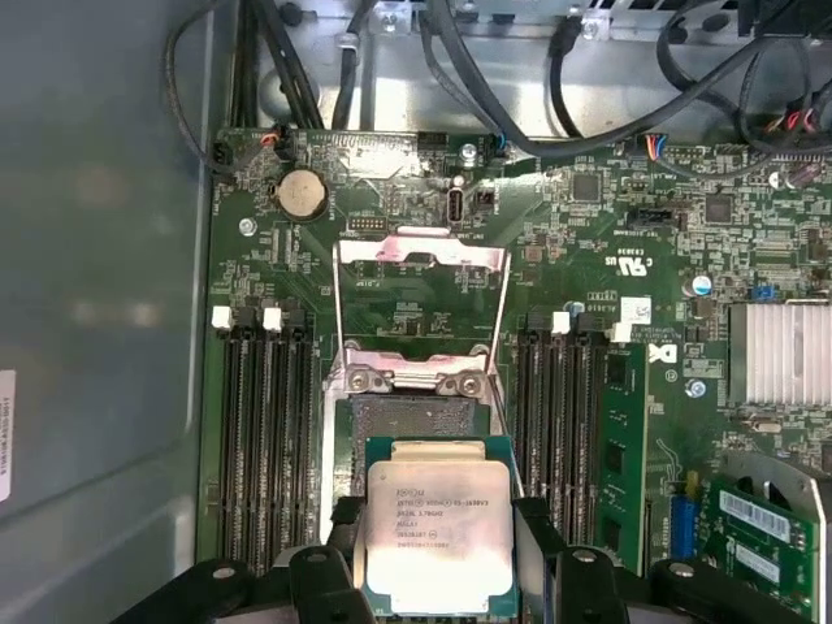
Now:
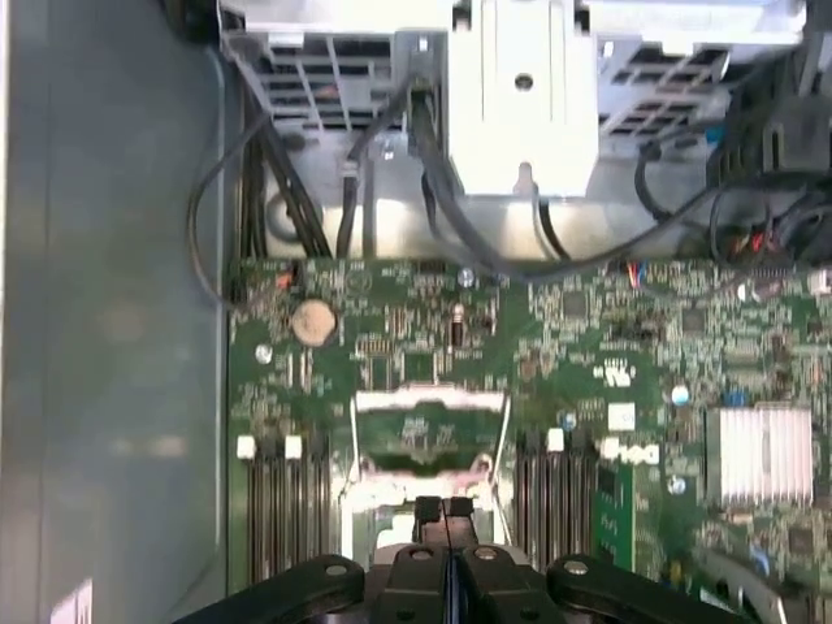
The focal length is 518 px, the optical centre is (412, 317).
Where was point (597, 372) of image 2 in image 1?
[609, 260]
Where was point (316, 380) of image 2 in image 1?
[303, 257]
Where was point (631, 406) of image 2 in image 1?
[646, 299]
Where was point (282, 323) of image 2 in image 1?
[269, 195]
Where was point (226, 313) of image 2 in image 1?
[210, 184]
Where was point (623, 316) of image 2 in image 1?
[640, 200]
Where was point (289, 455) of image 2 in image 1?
[268, 327]
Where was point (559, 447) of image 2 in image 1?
[564, 330]
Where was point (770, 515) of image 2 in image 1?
[801, 426]
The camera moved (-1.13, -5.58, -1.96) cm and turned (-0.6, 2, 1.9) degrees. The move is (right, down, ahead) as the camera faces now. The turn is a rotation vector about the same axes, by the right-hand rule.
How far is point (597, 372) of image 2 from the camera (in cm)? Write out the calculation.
In image 1: (609, 260)
Lens distortion: small
With the camera's turn undone = (609, 260) rotated by (0.6, -2, -1.9) degrees = (587, 249)
Parallax in y = 249 - 372 = -123 px
Pixels from centre = 249 - 317 = -68 px
Depth = (focal length * move down - pixels from centre * move ahead) / parallax = (518 * (-5.58) - (-68) * (-1.96)) / (-123) = (-2890.44 - 133.28) / (-123) = -3023.72 / (-123) = 24.6 cm
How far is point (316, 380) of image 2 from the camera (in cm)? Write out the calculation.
In image 1: (303, 257)
Lens distortion: small
With the camera's turn undone = (303, 257) rotated by (0.6, -2, -1.9) degrees = (282, 255)
Parallax in y = 255 - 380 = -125 px
Pixels from centre = 255 - 317 = -62 px
Depth = (focal length * move down - pixels from centre * move ahead) / parallax = (518 * (-5.58) - (-62) * (-1.96)) / (-125) = (-2890.44 - 121.52) / (-125) = -3011.96 / (-125) = 24.1 cm
